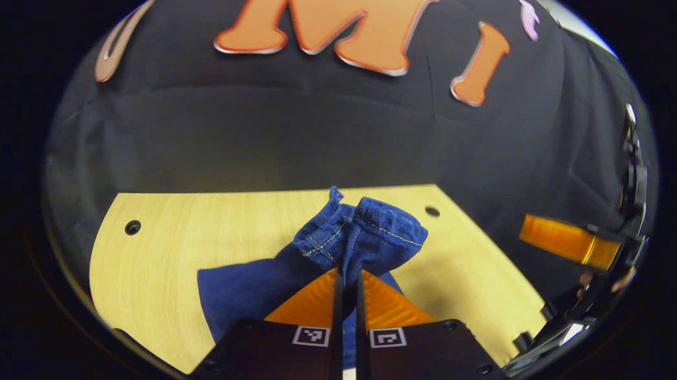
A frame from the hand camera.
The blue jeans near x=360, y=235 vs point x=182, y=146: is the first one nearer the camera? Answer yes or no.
yes

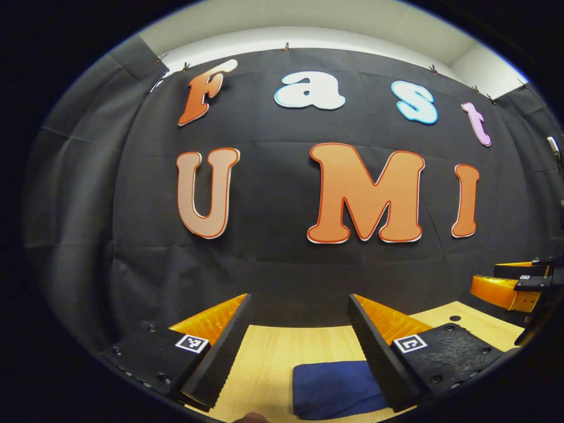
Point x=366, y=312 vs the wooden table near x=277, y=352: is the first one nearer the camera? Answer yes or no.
yes

